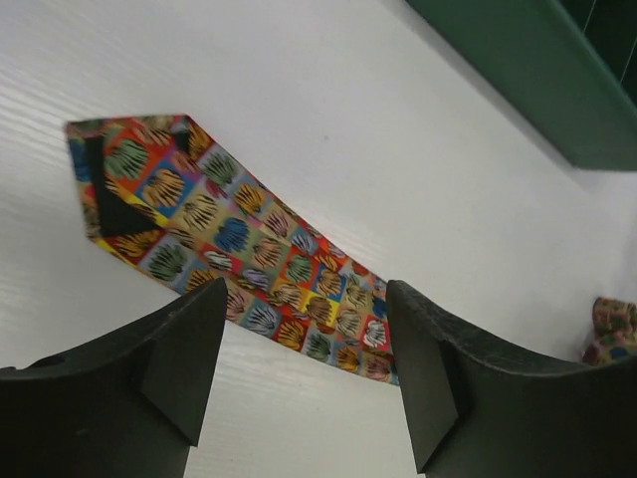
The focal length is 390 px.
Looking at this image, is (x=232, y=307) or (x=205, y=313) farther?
(x=232, y=307)

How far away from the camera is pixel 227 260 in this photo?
8.30 inches

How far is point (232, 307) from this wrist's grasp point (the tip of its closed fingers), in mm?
88

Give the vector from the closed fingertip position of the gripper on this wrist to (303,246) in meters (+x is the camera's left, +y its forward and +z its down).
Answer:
(0.005, 0.089, -0.015)

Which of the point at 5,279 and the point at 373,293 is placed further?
the point at 373,293

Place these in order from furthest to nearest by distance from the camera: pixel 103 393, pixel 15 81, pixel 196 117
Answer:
pixel 196 117
pixel 15 81
pixel 103 393

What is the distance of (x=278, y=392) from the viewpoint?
0.25 m

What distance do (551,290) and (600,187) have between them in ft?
0.41

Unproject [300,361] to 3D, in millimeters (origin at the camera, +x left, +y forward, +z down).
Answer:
(14, 251, 76)

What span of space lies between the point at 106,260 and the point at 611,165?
0.40m

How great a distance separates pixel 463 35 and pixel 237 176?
0.600ft

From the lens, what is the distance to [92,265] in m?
0.19

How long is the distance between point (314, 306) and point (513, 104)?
0.23 meters

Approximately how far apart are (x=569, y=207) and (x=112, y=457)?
43.0 cm

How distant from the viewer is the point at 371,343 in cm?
26.9

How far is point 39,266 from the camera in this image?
175mm

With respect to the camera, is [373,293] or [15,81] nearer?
[15,81]

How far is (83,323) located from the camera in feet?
0.61

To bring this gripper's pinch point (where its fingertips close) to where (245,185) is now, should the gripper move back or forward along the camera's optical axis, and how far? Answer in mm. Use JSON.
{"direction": "forward", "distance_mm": 66}

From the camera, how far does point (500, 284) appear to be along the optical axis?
344mm

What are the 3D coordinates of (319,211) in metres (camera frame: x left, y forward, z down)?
(0.001, 0.244, -0.021)

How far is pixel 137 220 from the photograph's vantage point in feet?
0.62

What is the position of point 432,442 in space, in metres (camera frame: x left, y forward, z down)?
(-0.027, 0.092, 0.047)

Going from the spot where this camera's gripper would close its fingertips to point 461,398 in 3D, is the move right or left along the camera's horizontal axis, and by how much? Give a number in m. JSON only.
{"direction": "right", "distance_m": 0.032}

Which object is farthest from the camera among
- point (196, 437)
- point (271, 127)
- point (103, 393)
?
point (271, 127)

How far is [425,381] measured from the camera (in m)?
0.10

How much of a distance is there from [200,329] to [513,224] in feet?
1.01
